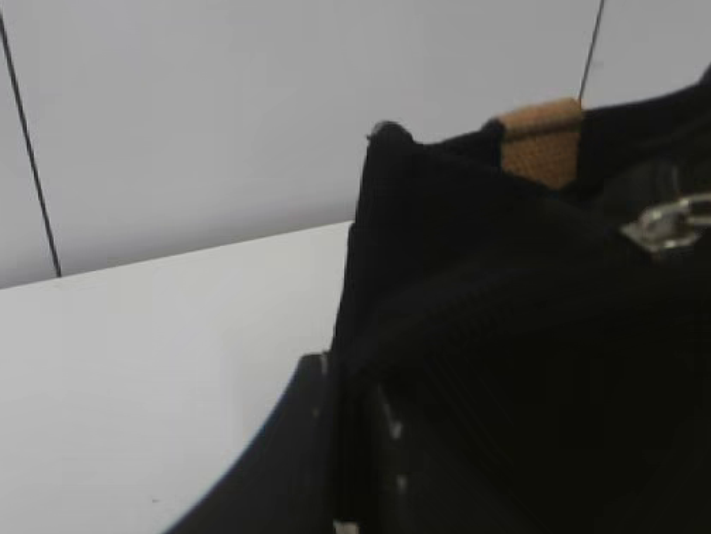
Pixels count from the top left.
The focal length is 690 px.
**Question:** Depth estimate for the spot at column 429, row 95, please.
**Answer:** 48.6 cm.

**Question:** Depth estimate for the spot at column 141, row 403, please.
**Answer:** 35.1 cm.

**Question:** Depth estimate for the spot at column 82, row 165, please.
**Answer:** 42.4 cm.

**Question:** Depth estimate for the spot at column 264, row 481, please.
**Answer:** 8.0 cm.

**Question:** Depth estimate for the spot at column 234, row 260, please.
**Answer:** 45.7 cm.

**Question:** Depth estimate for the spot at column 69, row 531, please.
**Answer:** 29.2 cm.

